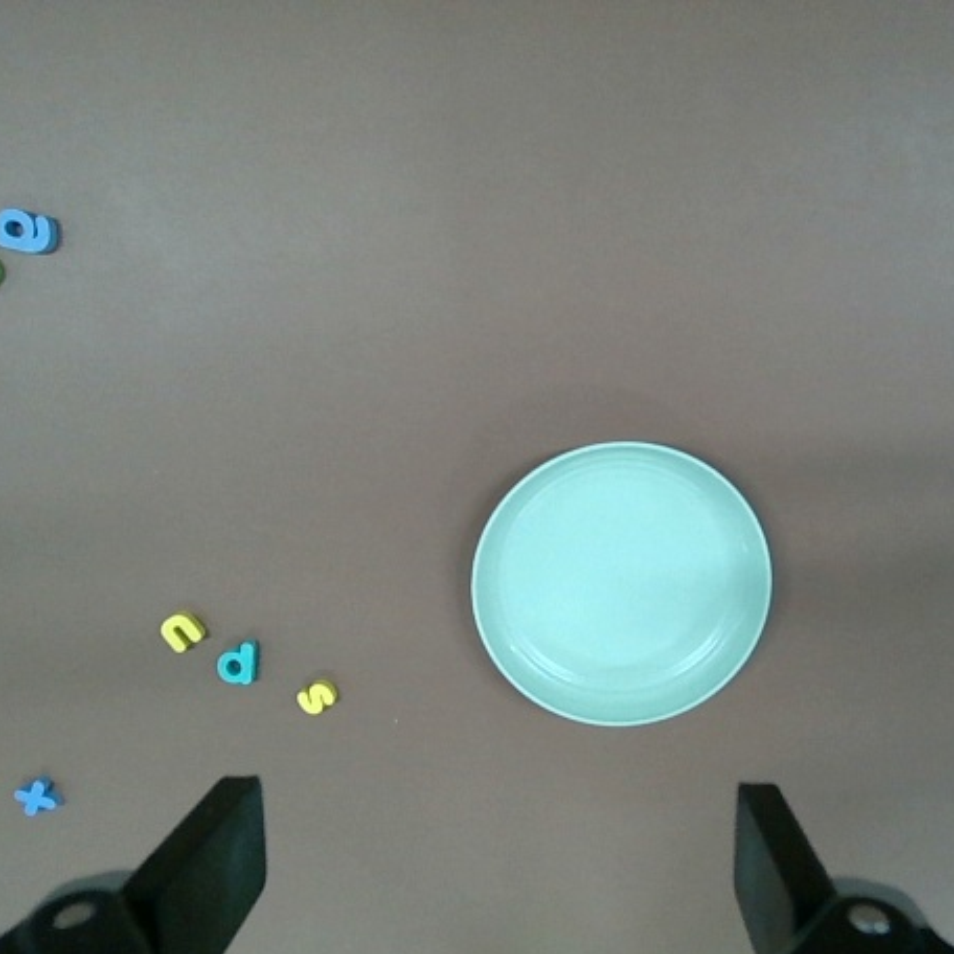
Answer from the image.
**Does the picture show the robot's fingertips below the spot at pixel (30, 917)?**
No.

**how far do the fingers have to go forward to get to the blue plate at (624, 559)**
39.1 cm.

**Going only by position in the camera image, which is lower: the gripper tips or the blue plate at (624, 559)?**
The gripper tips.

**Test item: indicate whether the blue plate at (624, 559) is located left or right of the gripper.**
Right.

